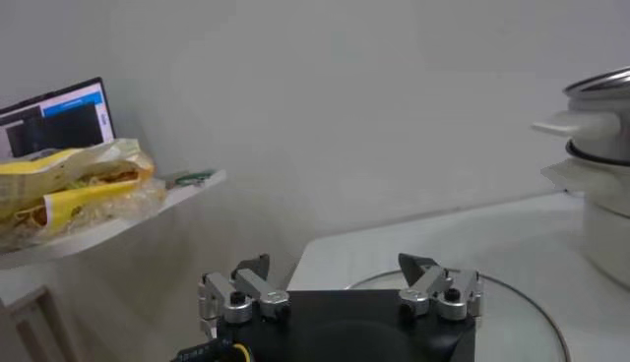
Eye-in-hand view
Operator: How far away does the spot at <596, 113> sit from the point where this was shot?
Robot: ~31.5 cm
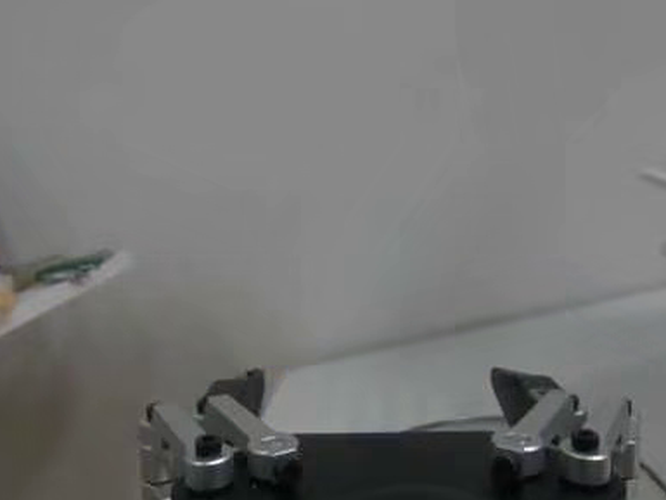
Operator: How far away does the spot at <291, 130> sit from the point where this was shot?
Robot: ~69.0 cm
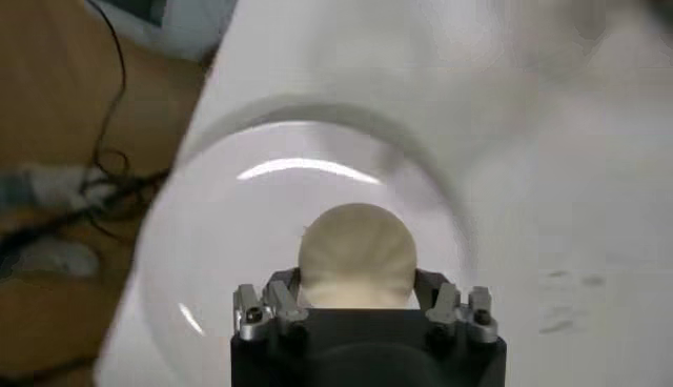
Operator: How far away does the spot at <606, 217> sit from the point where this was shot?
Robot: ~35.4 cm
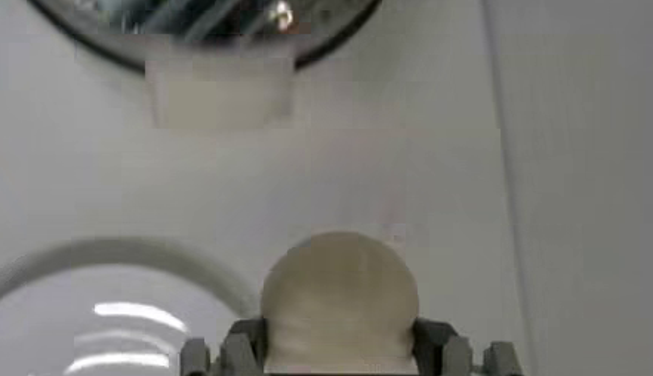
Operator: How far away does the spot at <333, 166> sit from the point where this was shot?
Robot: ~49.7 cm
